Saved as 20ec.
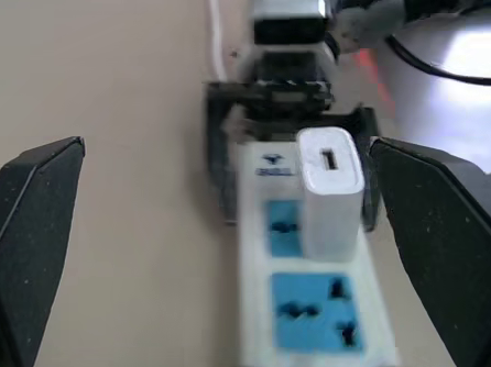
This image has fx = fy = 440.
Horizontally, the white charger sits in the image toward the right.
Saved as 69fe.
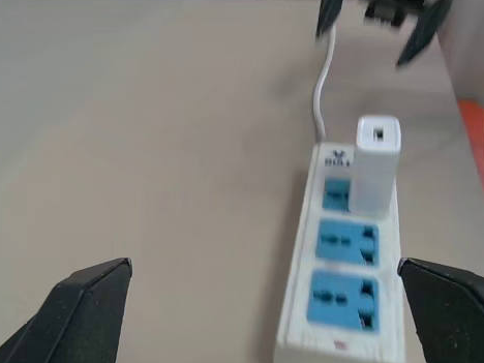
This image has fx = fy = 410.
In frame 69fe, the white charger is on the right.
